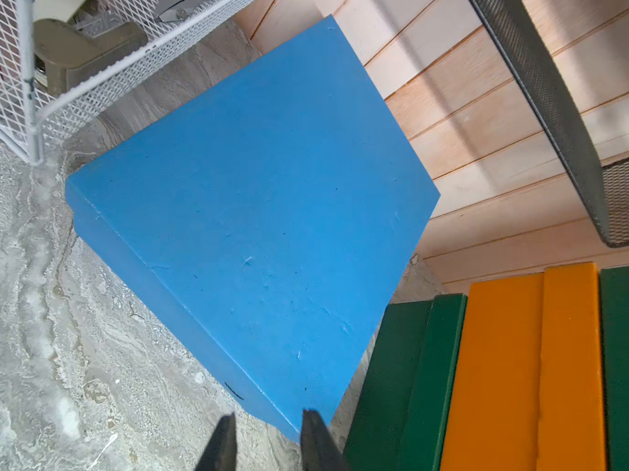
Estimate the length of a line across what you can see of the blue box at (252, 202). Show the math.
True size ≈ 24.6 cm
Edge pixels: (190, 102), (355, 369)
Size in the image = √((355 - 190)² + (369 - 102)²) = 314 px
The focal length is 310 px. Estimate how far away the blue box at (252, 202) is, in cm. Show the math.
Depth = focal length · true size / size in the image = 310 · 24.6 / 314 = 24.3 cm
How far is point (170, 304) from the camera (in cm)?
22.3
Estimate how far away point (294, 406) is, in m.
0.233
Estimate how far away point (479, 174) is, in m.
0.435
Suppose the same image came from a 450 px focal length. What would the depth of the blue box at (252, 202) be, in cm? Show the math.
Depth = focal length · true size / size in the image = 450 · 24.6 / 314 = 35.3 cm
